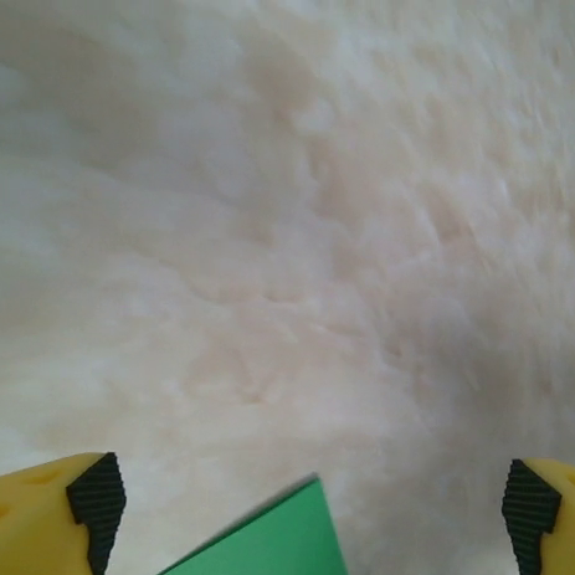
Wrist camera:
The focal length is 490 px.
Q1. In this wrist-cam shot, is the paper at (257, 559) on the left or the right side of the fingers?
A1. left

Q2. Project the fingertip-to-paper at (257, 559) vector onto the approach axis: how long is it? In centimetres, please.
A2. 6.4

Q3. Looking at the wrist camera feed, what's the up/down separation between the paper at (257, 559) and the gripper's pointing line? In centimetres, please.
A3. down: 11.1

